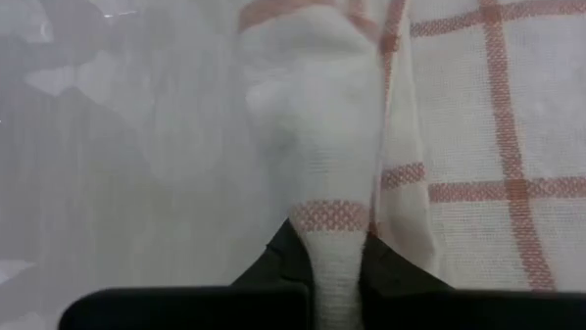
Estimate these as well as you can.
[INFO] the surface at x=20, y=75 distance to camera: 0.17 m.
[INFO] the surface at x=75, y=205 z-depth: 0.15 m.
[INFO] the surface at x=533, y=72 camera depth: 0.12 m.
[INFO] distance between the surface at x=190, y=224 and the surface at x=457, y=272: 0.10 m.
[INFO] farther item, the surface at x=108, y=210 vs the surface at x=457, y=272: The surface at x=108, y=210.
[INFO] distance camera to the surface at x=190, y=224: 0.14 m.
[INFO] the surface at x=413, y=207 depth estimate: 0.11 m.
